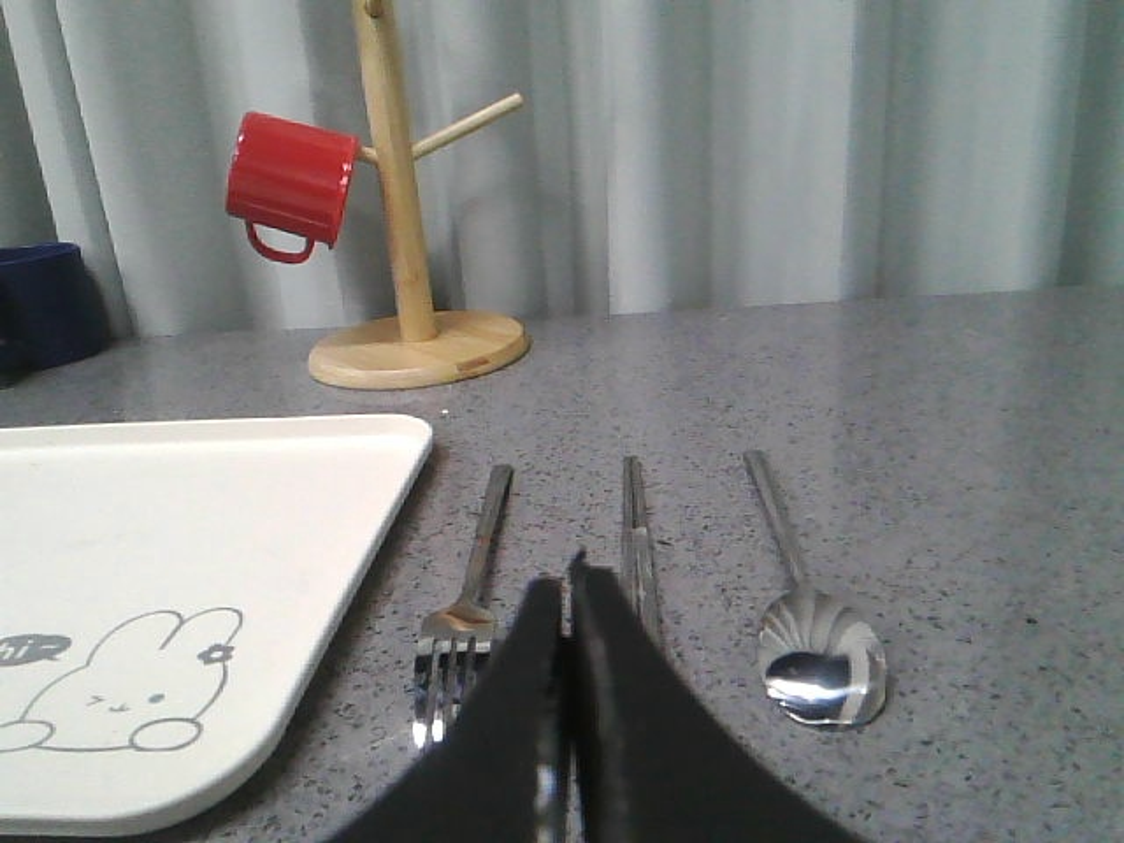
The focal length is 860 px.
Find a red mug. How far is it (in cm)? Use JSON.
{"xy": [290, 167], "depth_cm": 50.8}
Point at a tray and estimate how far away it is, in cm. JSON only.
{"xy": [185, 557], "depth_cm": 35.4}
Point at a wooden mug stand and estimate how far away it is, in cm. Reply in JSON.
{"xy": [424, 346], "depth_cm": 57.9}
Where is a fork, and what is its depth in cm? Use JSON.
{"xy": [459, 633], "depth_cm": 26.4}
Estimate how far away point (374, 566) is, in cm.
33.9
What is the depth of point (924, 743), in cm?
23.4
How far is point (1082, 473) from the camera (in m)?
0.373
